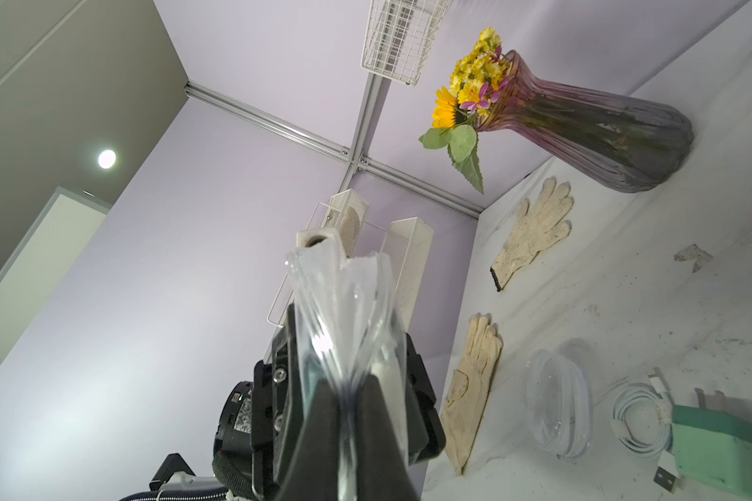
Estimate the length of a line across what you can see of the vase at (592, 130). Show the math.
Physical span ~ 21.3 cm
Edge pixels: (499, 97), (682, 162)
Span in pixels = sqrt((682 - 499)**2 + (162 - 97)**2) = 194 px
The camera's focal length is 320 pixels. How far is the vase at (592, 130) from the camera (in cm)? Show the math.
Depth = focal length * physical span / span in pixels = 320 * 21.3 / 194 = 35.1 cm
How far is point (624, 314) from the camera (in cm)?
36.4
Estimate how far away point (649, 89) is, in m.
0.45
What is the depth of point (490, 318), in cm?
64.3
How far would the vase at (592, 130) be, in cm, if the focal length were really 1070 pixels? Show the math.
Depth = focal length * physical span / span in pixels = 1070 * 21.3 / 194 = 117.5 cm
